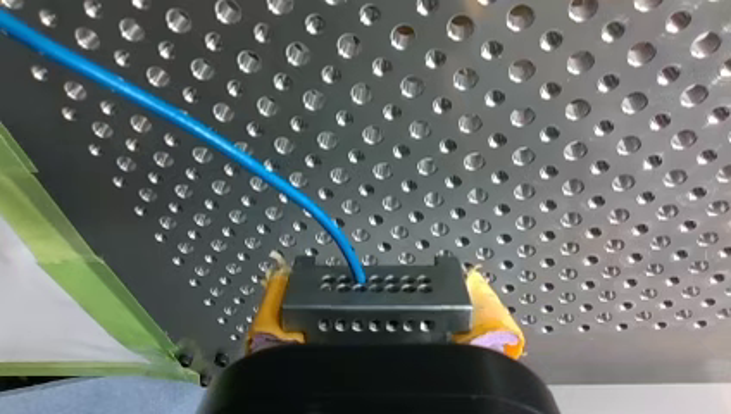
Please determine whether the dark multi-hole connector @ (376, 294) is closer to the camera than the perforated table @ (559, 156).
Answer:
Yep.
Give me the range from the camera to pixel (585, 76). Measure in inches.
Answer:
7.5
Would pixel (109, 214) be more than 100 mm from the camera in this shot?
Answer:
Yep.
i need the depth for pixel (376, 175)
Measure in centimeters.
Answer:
23.6
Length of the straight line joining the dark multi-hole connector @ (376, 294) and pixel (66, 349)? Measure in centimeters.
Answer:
37.9
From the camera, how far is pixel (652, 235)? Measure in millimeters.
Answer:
243
